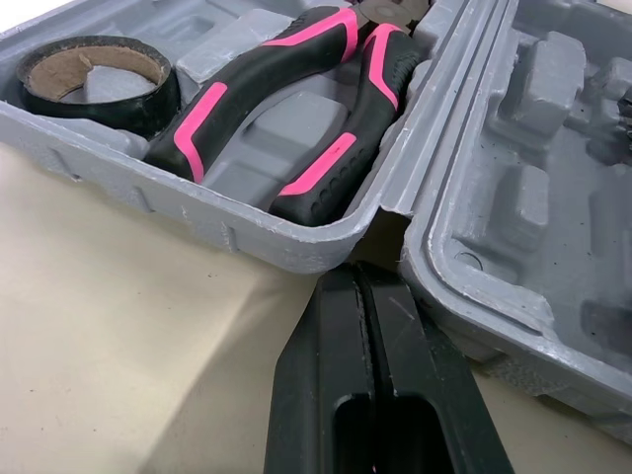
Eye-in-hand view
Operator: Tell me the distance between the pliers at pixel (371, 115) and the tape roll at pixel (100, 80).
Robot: roughly 0.079m
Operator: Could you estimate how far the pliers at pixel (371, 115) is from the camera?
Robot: Somewhere near 0.102m.
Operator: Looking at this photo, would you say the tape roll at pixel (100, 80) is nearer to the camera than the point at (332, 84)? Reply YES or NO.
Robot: YES
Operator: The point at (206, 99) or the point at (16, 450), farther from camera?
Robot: The point at (206, 99) is farther.
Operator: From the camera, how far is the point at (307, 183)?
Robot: Looks like 0.084m.
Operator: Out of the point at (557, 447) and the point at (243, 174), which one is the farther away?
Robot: That would be the point at (243, 174).
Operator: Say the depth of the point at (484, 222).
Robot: The camera is 0.107m from the point at (484, 222).
